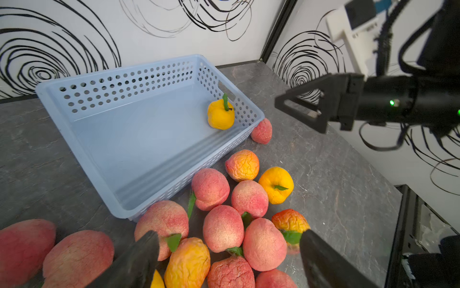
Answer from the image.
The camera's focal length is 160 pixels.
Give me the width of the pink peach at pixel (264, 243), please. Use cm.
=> About 6.5 cm.
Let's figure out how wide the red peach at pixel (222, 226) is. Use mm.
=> Probably around 62 mm.
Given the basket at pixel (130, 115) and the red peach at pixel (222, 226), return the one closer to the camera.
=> the red peach
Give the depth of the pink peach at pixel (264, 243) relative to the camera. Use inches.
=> The depth is 9.4 in.
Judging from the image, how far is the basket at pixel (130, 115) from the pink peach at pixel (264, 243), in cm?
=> I get 36.0 cm.
